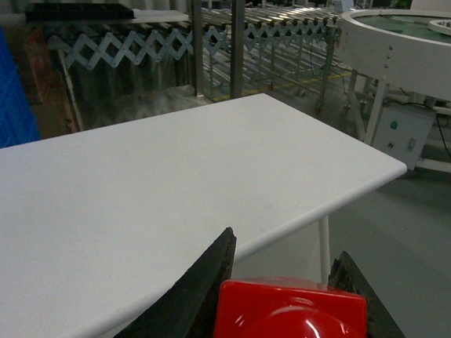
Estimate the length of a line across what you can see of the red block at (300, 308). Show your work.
Physical span ≈ 3.2 cm
Edge pixels: (217, 308), (366, 308)
Span in the image = 366 - 217 = 149 px
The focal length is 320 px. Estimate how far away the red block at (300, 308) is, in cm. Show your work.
Distance = focal length * physical span / span in the image = 320 * 3.2 / 149 = 6.9 cm
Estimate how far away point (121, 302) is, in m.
0.355
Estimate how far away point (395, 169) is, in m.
0.621
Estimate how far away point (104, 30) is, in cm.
158.0
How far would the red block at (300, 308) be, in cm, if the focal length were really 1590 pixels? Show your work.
Distance = focal length * physical span / span in the image = 1590 * 3.2 / 149 = 34.1 cm
